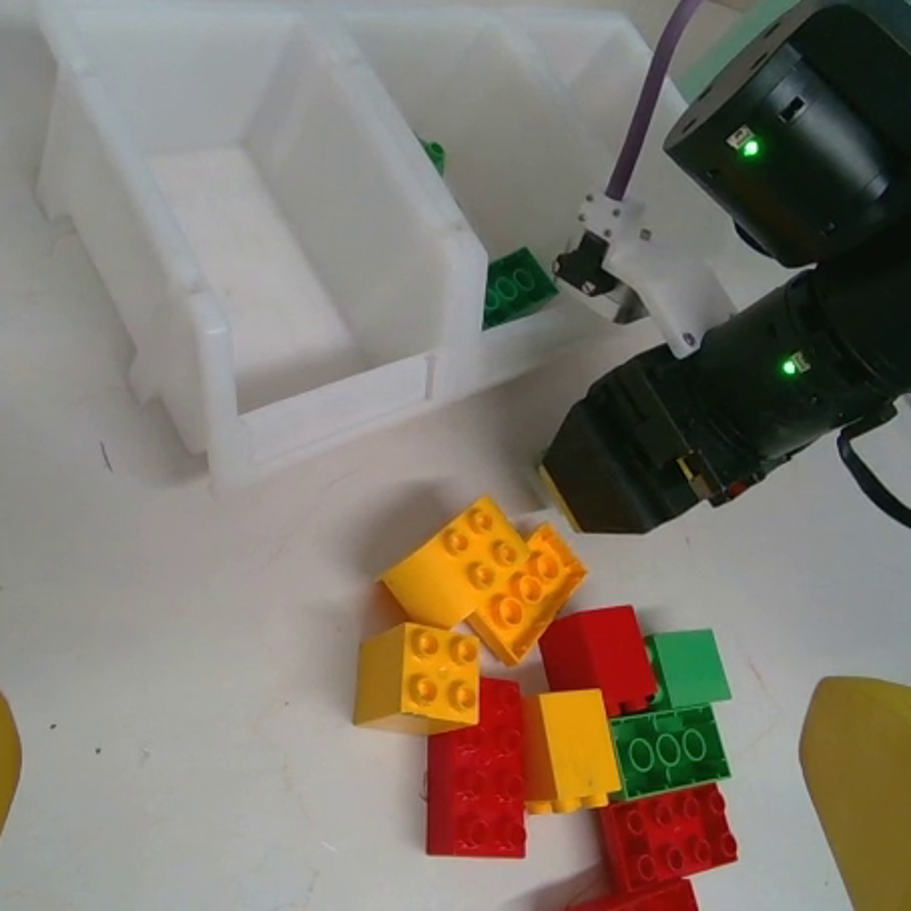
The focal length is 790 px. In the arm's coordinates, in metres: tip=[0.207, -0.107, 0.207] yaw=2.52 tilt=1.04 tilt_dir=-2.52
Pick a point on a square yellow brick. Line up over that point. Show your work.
Square yellow brick: at (448, 578)
Where the gripper would land: (106, 814)
Error right in the picture ≈ 0.105 m
Error up in the picture ≈ 0.082 m
Picture right, in the arm's axes = (cos(yaw), sin(yaw)) = (cos(2.52), sin(2.52)) = (-0.813, 0.582)
Picture up, in the arm's axes = (-sin(yaw), cos(yaw)) = (-0.582, -0.813)
Move = error right × picture right + error up × picture up = 0.105 × (-0.813, 0.582) + 0.082 × (-0.582, -0.813) = (-0.133, -0.006) m
Goal = tip + move = (0.207, -0.107) + (-0.133, -0.006) = (0.074, -0.113) m
Distance to move = √((-0.133)² + (-0.006)²) = 0.133 m
Lined up already (within 0.02 m)? 0.133 ≥ 0.02, so no
